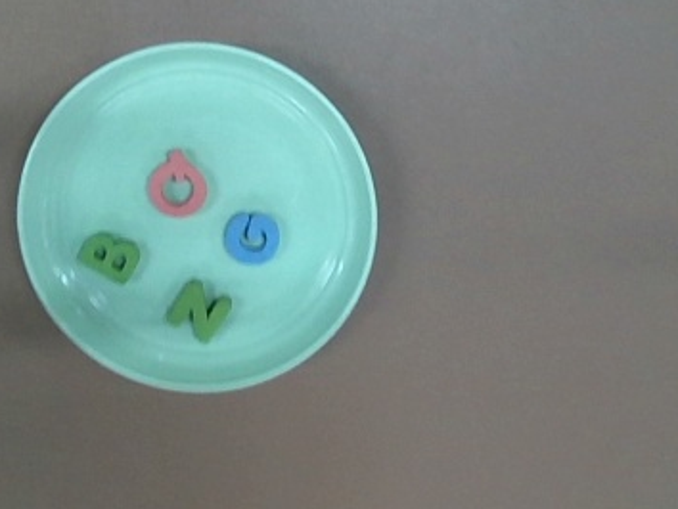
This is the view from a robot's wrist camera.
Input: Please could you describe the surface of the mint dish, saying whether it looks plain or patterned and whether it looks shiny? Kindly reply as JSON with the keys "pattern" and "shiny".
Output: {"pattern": "plain", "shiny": true}
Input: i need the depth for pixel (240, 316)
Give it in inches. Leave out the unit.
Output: 17.5
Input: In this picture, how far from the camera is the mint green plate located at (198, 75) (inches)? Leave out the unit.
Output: 16.0
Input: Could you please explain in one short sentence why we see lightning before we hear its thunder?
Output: Light travels much faster than sound, so the flash reaches us first.
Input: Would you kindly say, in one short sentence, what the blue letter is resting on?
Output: The blue letter is resting on the mint green plate.
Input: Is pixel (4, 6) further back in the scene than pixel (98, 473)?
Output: no
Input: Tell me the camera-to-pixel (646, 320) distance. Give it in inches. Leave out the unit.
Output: 18.9
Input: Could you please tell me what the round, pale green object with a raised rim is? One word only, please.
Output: Plate
